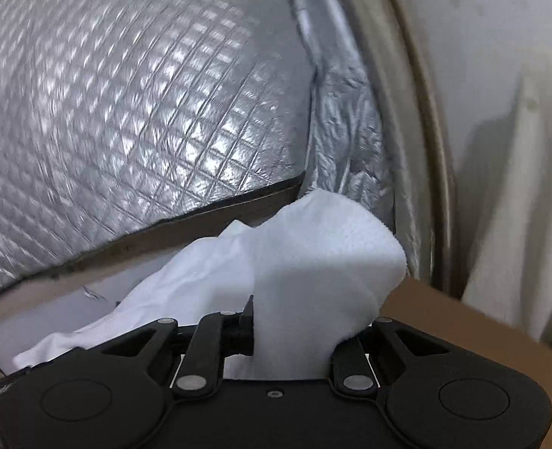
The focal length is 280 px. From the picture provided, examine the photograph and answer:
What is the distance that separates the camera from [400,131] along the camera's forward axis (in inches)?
31.31

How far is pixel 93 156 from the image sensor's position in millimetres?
580

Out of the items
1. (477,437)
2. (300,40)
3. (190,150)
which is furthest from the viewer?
(300,40)

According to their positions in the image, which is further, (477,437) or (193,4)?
(193,4)

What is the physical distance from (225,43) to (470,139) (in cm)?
87.9

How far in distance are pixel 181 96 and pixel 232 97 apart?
0.125 metres

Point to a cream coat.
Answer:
(525, 240)

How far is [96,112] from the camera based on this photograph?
1.858 feet

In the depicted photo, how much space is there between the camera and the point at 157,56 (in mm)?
586

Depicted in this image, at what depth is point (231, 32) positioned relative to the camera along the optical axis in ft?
2.124

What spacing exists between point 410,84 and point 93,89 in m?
0.933

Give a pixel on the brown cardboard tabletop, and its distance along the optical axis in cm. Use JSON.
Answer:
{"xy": [449, 323], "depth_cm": 47.8}

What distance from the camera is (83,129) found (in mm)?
564

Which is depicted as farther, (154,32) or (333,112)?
(333,112)

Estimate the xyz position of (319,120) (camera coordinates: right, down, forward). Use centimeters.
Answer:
(14.0, -33.6, 87.6)

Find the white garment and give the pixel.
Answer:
(316, 247)

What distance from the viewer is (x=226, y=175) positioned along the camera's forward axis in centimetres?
65.7

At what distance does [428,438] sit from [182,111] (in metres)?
0.710

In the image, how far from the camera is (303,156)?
0.796 metres

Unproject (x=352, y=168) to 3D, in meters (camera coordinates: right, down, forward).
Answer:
(0.240, -0.176, 0.862)
